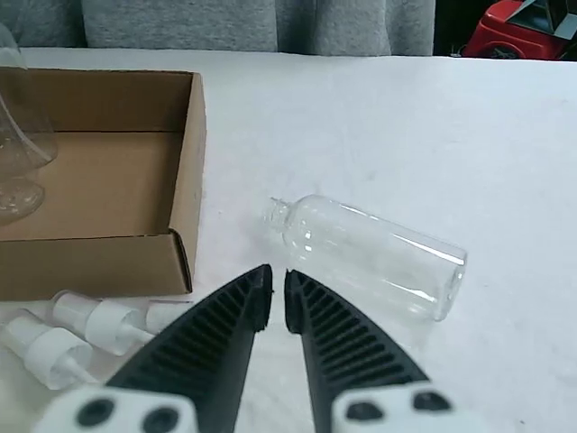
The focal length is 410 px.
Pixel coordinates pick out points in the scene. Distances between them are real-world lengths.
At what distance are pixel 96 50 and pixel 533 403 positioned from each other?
1.824 feet

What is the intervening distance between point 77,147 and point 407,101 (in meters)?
0.341

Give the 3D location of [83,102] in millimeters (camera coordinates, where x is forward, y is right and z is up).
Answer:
(353, -183, 99)

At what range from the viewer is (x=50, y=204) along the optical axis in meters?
0.320

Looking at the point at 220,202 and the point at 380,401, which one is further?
the point at 220,202

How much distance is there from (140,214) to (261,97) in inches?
7.76

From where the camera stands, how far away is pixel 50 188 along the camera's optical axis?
33.1 cm

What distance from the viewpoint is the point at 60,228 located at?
1.002 ft

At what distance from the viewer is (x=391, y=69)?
1.670 feet

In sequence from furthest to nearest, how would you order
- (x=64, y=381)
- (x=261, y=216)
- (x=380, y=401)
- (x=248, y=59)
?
(x=248, y=59) → (x=261, y=216) → (x=64, y=381) → (x=380, y=401)

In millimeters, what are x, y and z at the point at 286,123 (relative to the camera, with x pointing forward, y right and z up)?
(417, -10, 96)

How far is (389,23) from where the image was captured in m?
0.535

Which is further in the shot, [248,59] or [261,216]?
[248,59]

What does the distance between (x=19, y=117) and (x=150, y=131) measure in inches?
4.00

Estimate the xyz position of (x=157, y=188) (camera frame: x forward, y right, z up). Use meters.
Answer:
(0.342, -0.116, 0.024)

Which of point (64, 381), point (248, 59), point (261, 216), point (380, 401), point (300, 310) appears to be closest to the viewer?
point (380, 401)

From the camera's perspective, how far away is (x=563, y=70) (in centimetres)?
53.5

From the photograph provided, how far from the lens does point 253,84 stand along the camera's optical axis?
0.464 m

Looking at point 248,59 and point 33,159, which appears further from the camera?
point 248,59

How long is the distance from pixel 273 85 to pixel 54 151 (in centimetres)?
23.6

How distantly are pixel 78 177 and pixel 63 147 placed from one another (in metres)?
0.041

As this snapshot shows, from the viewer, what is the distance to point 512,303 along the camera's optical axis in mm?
279

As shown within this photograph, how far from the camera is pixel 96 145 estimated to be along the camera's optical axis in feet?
1.208
